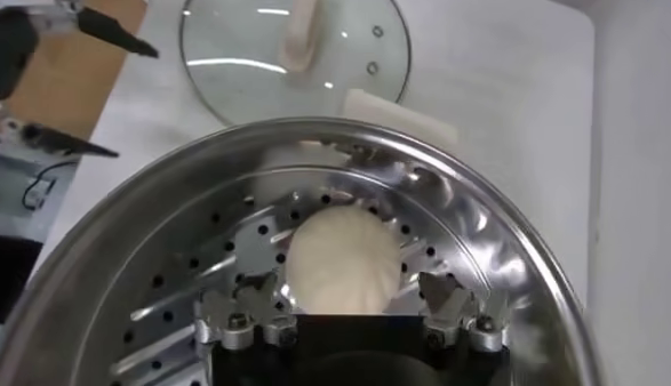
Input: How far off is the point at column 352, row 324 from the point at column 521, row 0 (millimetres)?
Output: roughly 574 mm
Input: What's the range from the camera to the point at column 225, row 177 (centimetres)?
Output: roughly 24.6 cm
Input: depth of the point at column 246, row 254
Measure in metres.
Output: roughly 0.250 m
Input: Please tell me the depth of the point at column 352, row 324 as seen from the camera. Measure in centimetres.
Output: roughly 15.6 cm
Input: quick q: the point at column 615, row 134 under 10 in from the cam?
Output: no
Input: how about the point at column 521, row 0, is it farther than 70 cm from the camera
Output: no
